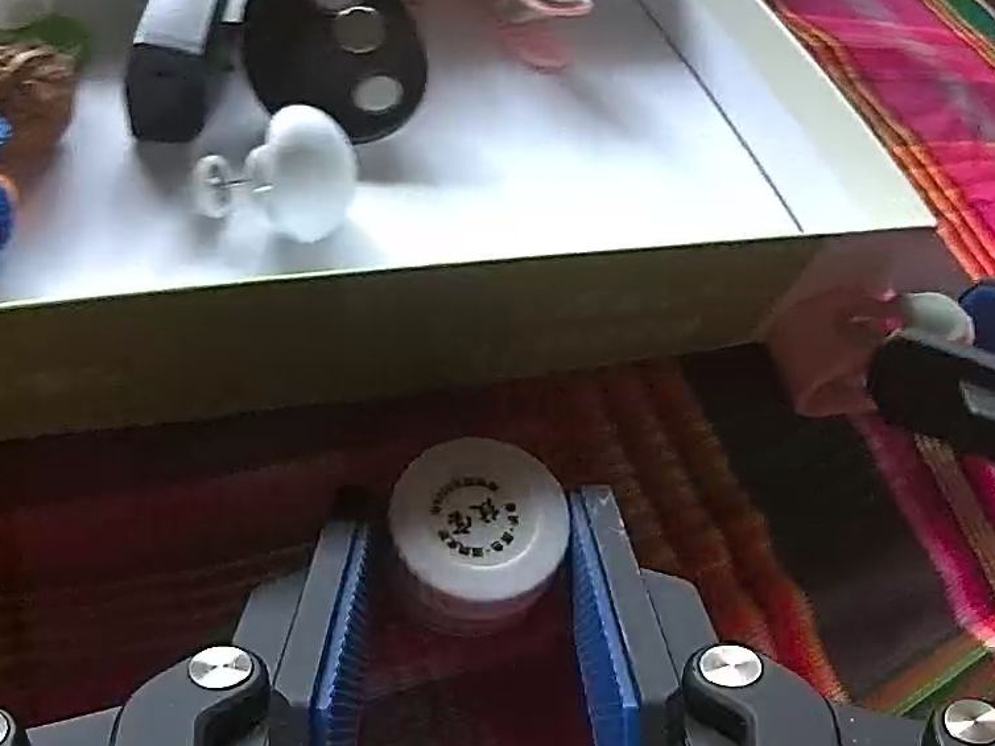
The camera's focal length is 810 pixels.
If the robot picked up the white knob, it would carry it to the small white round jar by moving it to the right in the frame.
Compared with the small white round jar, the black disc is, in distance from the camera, farther.
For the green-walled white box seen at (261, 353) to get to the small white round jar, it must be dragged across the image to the right.
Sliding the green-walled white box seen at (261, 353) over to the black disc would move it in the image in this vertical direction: up.
